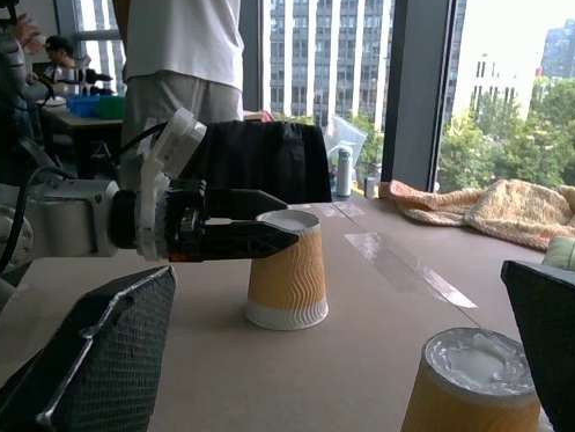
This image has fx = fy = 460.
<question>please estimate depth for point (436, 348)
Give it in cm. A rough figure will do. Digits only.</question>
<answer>21</answer>
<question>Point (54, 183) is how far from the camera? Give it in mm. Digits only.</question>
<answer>345</answer>
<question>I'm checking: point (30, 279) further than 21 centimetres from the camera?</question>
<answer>Yep.</answer>
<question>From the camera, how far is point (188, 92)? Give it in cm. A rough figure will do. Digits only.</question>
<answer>103</answer>
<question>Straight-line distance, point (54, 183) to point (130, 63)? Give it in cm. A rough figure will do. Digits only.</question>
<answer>78</answer>
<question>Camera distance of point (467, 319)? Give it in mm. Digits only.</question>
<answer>384</answer>
